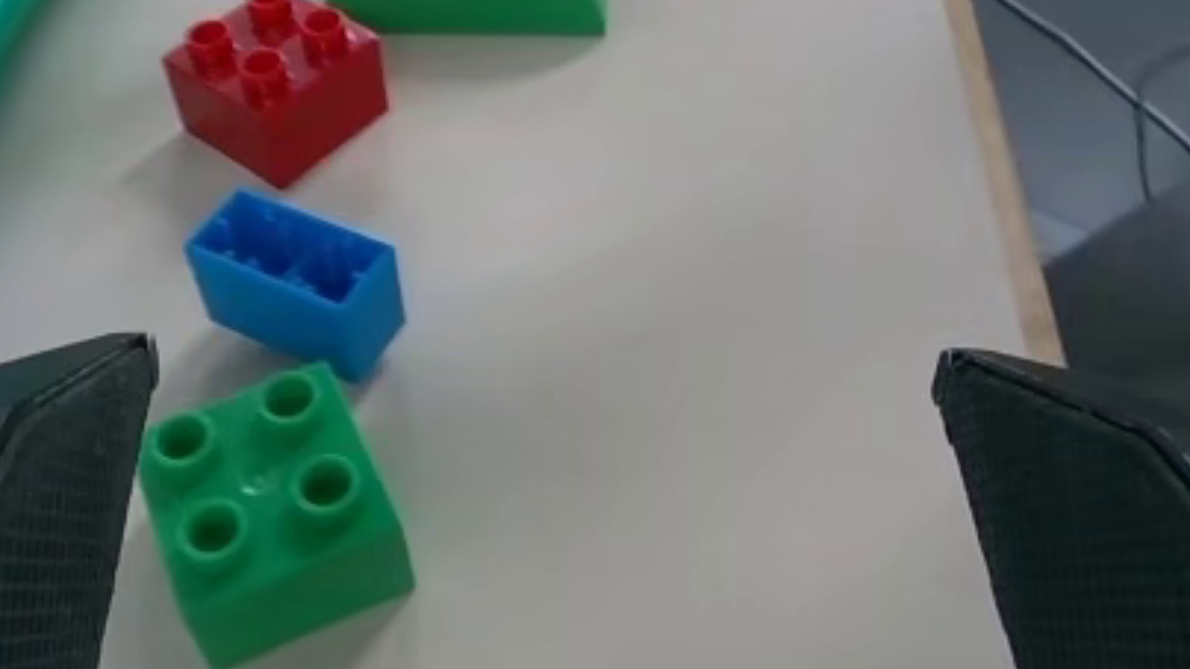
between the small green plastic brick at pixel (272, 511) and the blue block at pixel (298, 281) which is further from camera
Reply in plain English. Comparing the blue block at pixel (298, 281) and the small green plastic brick at pixel (272, 511), the more distant object is the blue block.
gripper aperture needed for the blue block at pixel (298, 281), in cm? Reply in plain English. The real width of the blue block at pixel (298, 281) is roughly 2.5 cm.
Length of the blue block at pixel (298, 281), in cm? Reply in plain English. At its longest, the blue block at pixel (298, 281) measures roughly 3.8 cm.
